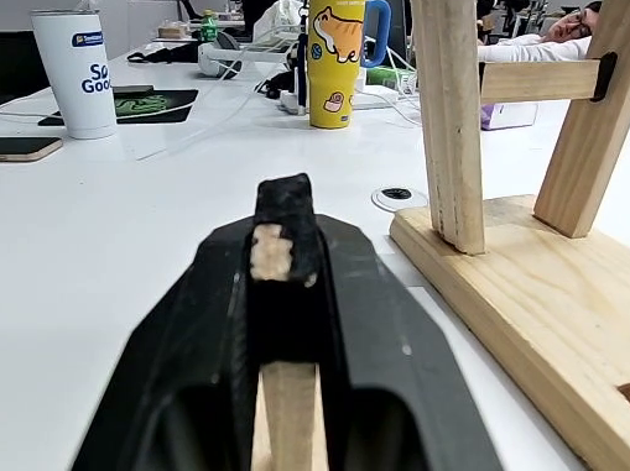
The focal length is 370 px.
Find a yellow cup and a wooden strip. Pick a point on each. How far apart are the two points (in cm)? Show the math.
Yellow cup: at (339, 4), depth ≈ 52.4 cm
Wooden strip: at (567, 80), depth ≈ 24.1 cm
Difference in the image plane ≈ 22.4 cm
Depth difference = 52.4 − 24.1 = 28.3 cm
Straight-line distance = √(difference in the image plane² + depth difference²) = √(22.4² + 28.3²) = 36.1 cm
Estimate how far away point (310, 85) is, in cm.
60.2
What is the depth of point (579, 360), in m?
0.177
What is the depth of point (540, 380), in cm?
17.9
